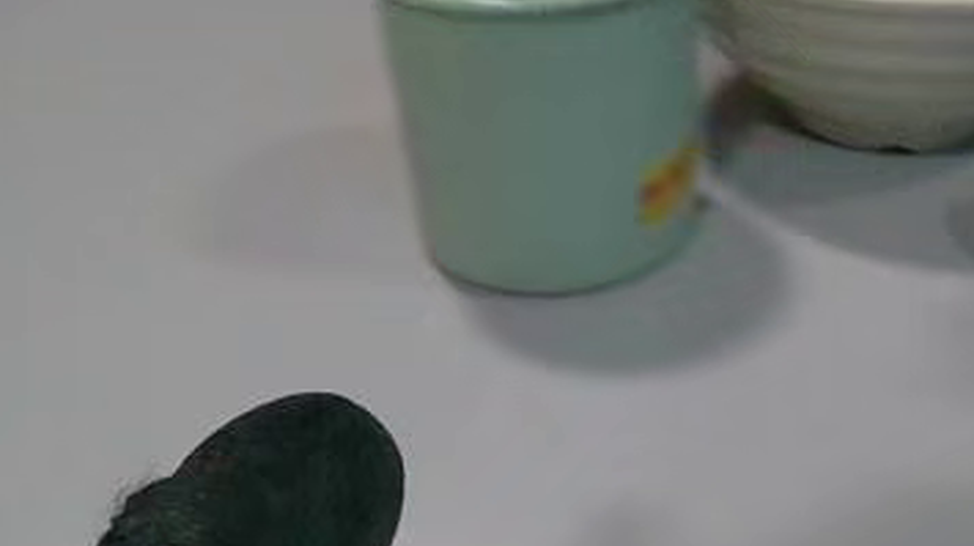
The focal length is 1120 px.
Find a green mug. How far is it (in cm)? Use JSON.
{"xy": [544, 80], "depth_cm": 26.5}
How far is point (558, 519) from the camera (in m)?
0.243
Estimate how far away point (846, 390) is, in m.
0.271
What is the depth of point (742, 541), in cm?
23.6
